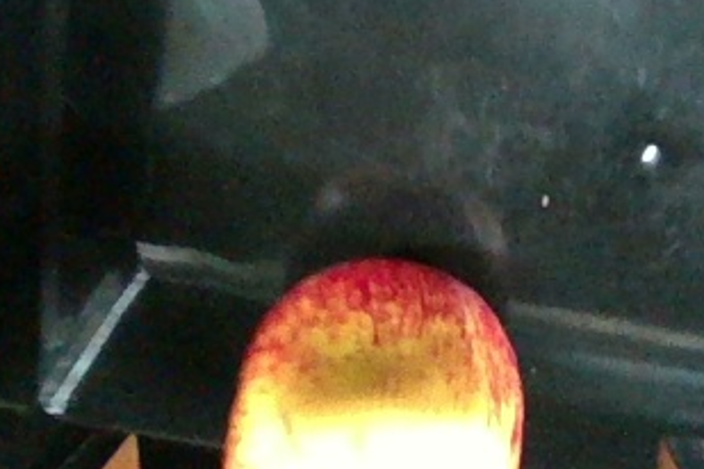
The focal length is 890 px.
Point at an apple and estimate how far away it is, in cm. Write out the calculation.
Location: (372, 445)
Edge pixels: (228, 425), (521, 451)
Size in the image = √((521 − 228)² + (451 − 425)²) = 294 px
True size ≈ 6.6 cm
Depth = focal length × true size / size in the image = 890 × 6.6 / 294 = 20.0 cm
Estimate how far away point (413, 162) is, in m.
0.23
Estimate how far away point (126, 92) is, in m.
0.22
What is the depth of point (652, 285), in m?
0.24
